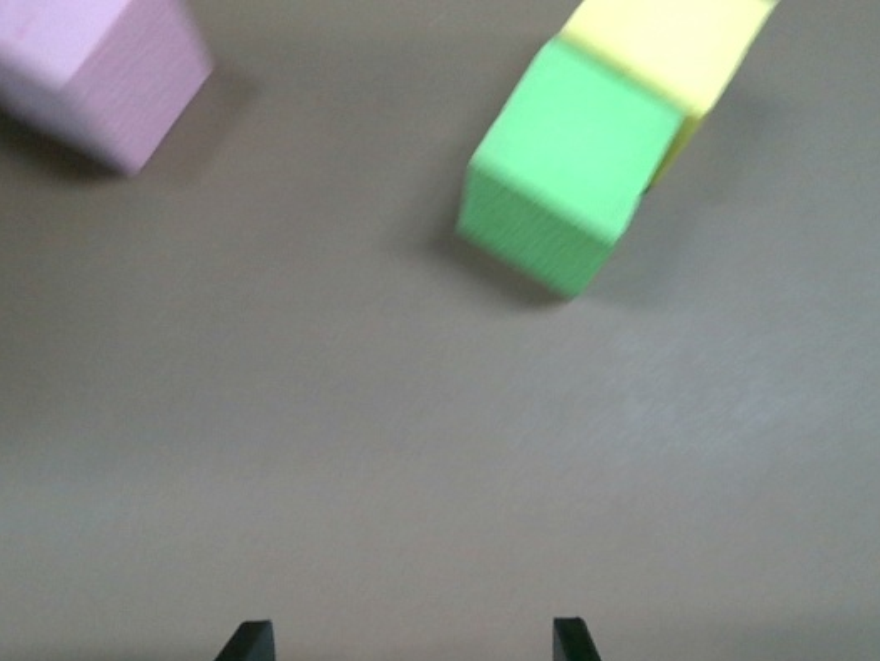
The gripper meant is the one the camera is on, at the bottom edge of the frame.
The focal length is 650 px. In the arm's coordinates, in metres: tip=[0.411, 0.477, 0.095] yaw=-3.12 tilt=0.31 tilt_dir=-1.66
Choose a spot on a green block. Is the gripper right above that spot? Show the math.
Green block: at (566, 159)
Going straight down, the gripper lands at: (420, 598)
Error right in the picture ≈ 0.054 m
Error up in the picture ≈ 0.158 m
Picture right, in the arm's axes = (cos(yaw), sin(yaw)) = (cos(-3.12), sin(-3.12)) = (-1.000, -0.022)
Picture up, in the arm's axes = (-sin(yaw), cos(yaw)) = (0.022, -1.000)
Move = error right × picture right + error up × picture up = 0.054 × (-1.000, -0.022) + 0.158 × (0.022, -1.000) = (-0.051, -0.159) m
Target = tip + move = (0.411, 0.477) + (-0.051, -0.159) = (0.360, 0.318) m
Length of the move = √((-0.051)² + (-0.159)²) = 0.167 m
Lined up (within 0.02 m)? 0.167 ≥ 0.02, so no
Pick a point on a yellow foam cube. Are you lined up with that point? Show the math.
Yellow foam cube: at (681, 49)
Going straight down, the gripper lands at: (420, 598)
Error right in the picture ≈ 0.101 m
Error up in the picture ≈ 0.206 m
Picture right, in the arm's axes = (cos(yaw), sin(yaw)) = (cos(-3.12), sin(-3.12)) = (-1.000, -0.022)
Picture up, in the arm's axes = (-sin(yaw), cos(yaw)) = (0.022, -1.000)
Move = error right × picture right + error up × picture up = 0.101 × (-1.000, -0.022) + 0.206 × (0.022, -1.000) = (-0.096, -0.208) m
Target = tip + move = (0.411, 0.477) + (-0.096, -0.208) = (0.315, 0.269) m
Length of the move = √((-0.096)² + (-0.208)²) = 0.229 m
Lined up (within 0.02 m)? 0.229 ≥ 0.02, so no
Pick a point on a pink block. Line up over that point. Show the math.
Pink block: at (102, 74)
Going straight down, the gripper lands at: (420, 598)
Error right in the picture ≈ -0.116 m
Error up in the picture ≈ 0.195 m
Picture right, in the arm's axes = (cos(yaw), sin(yaw)) = (cos(-3.12), sin(-3.12)) = (-1.000, -0.022)
Picture up, in the arm's axes = (-sin(yaw), cos(yaw)) = (0.022, -1.000)
Move = error right × picture right + error up × picture up = -0.116 × (-1.000, -0.022) + 0.195 × (0.022, -1.000) = (0.120, -0.192) m
Target = tip + move = (0.411, 0.477) + (0.120, -0.192) = (0.531, 0.285) m
Length of the move = √(0.120² + (-0.192)²) = 0.226 m
Lined up before moving (within 0.02 m)? 0.226 ≥ 0.02, so no
